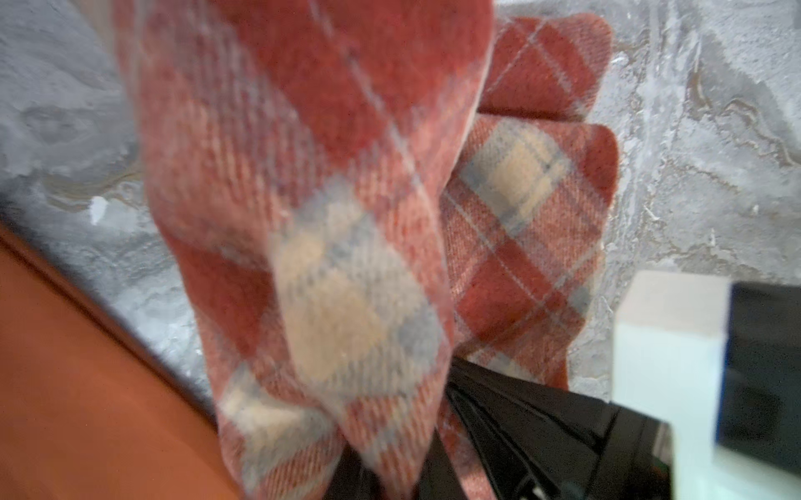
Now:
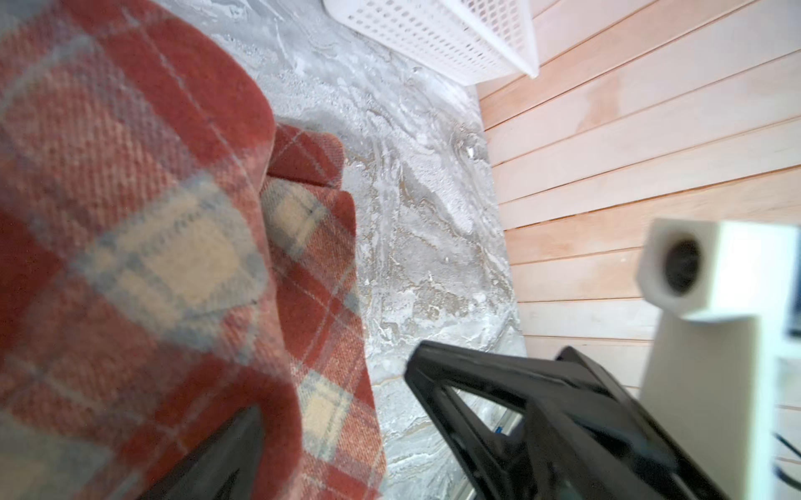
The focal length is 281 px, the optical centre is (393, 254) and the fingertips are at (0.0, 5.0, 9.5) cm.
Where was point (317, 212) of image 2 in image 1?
[557, 168]
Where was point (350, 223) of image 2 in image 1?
[606, 185]
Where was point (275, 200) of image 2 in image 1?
[500, 152]
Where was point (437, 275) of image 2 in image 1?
[727, 236]
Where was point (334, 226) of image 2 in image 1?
[578, 190]
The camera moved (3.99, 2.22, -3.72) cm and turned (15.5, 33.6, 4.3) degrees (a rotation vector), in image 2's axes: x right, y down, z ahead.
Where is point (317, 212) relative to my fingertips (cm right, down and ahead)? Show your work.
Same point in image 1: (557, 168)
Lens distortion: small
Corrected for the turn = (557, 168) rotated by (-15.5, -33.6, -4.3) degrees = (370, 250)
Disparity in x = 370 - 317 = 53 px
Pixels from centre = 370 - 393 = -23 px
Depth = (focal length * move right - pixels from centre * move ahead) / disparity = (281 * 3.99 - (-23) * (-3.72)) / 53 = (1121.19 - 85.56) / 53 = 1035.63 / 53 = 19.5 cm
Right of the camera: about -5.3 cm
Down from the camera: about -2.7 cm
From the fingertips = (right, down, depth) - fingertips = (-5.3, -2.7, 19.5) - (0.0, 5.0, 9.5) = (-5.3, -7.7, 10.0) cm
Would closing now pinch that exact spot? no
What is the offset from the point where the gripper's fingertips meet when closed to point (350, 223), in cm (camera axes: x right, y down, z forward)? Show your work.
Same point in image 1: (606, 185)
Lens distortion: small
Corrected for the turn = (606, 185) rotated by (-15.5, -33.6, -4.3) degrees = (406, 263)
Disparity in x = 406 - 350 = 56 px
Pixels from centre = 406 - 393 = 13 px
Depth = (focal length * move right - pixels from centre * move ahead) / disparity = (281 * 3.99 - 13 * (-3.72)) / 56 = (1121.19 - (-48.36)) / 56 = 1169.55 / 56 = 20.9 cm
Right of the camera: about -3.3 cm
Down from the camera: about -2.1 cm
From the fingertips = (right, down, depth) - fingertips = (-3.3, -2.1, 20.9) - (0.0, 5.0, 9.5) = (-3.3, -7.1, 11.4) cm
Would closing now pinch that exact spot? no
